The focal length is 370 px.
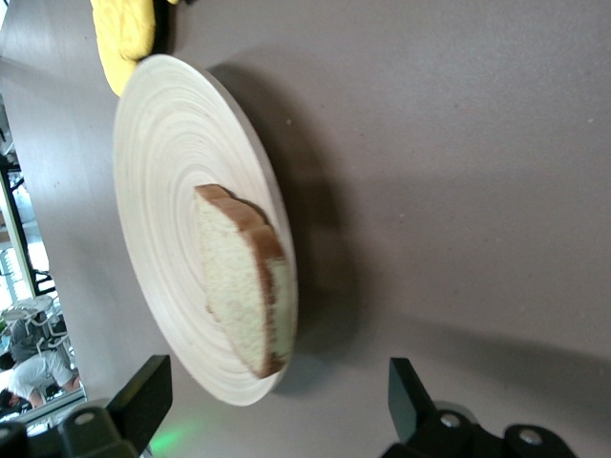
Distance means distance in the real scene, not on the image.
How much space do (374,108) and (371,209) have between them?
55 mm

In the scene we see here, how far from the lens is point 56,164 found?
799 millimetres

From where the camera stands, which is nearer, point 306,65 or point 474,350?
point 474,350

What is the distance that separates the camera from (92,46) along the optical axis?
0.485m

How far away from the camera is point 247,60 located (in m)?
0.262

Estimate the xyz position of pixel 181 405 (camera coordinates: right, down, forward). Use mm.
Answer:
(-185, 257, 536)

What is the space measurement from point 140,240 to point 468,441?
39.3cm

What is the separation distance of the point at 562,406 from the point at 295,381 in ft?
0.645

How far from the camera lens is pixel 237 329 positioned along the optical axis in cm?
24.3

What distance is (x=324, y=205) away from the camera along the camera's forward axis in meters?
0.238

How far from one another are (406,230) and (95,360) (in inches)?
42.07

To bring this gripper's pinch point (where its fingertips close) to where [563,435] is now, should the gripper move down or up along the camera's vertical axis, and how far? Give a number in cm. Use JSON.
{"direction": "down", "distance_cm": 3.1}

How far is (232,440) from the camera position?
0.431 m

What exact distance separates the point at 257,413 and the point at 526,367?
28.1cm

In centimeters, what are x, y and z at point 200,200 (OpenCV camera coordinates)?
(-7.6, -2.1, 26.1)

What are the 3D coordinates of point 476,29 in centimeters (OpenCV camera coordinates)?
(7.0, -8.4, 15.2)

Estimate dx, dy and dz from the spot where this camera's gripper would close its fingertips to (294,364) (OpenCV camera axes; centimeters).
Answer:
(0.0, 4.9, 13.8)

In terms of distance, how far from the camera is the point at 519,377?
171 millimetres

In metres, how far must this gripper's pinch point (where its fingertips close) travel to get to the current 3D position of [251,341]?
0.068

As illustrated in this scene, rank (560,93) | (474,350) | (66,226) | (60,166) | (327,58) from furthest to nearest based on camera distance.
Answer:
(66,226) > (60,166) > (327,58) > (474,350) > (560,93)

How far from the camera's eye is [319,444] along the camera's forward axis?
30.2cm

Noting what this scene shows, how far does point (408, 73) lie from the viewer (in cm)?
17.8

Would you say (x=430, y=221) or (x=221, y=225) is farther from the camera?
(x=221, y=225)

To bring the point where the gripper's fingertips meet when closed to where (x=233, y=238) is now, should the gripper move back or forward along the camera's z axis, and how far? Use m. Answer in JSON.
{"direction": "forward", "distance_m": 0.057}

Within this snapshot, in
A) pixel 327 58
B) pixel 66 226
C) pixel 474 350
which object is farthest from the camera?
pixel 66 226

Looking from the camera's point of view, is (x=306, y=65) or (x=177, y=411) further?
(x=177, y=411)

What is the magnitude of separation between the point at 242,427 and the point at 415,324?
0.954 feet
